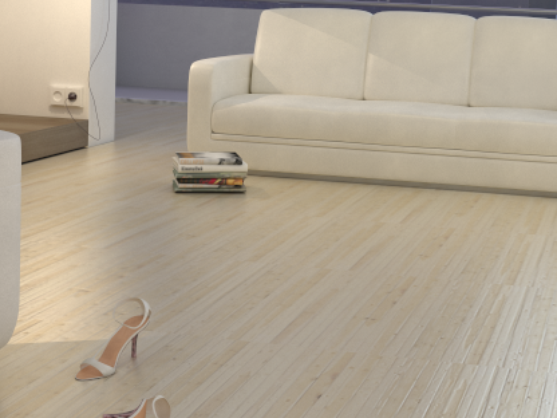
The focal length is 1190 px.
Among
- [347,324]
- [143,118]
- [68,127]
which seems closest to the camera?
[347,324]

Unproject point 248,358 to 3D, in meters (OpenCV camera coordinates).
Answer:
(-0.07, 0.38, 3.11)

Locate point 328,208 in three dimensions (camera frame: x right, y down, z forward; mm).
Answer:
(222, -4, 5241)

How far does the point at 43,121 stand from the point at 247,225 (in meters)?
2.34

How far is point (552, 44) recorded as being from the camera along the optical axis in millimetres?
6133

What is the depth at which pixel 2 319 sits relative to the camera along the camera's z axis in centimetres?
287

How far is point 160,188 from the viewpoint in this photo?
564 cm

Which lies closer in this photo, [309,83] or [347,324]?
[347,324]

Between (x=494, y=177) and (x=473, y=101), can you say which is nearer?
(x=494, y=177)

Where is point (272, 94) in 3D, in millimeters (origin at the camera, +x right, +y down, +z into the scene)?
(-32, -620, 6427)

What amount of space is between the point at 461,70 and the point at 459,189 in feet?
2.59

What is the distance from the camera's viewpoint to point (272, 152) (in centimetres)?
602

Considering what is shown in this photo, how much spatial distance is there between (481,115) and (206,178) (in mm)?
1372

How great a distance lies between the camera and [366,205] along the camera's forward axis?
5329 mm

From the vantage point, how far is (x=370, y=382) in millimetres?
2938

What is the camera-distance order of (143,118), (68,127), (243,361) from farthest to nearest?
1. (143,118)
2. (68,127)
3. (243,361)

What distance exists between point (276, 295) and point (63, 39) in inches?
141

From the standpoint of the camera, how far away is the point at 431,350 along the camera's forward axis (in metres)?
3.20

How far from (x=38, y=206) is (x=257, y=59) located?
1896 millimetres

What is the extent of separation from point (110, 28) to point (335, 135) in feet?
6.09

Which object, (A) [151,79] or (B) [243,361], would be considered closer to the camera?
(B) [243,361]

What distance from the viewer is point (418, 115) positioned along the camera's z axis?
578cm

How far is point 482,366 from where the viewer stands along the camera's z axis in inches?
121
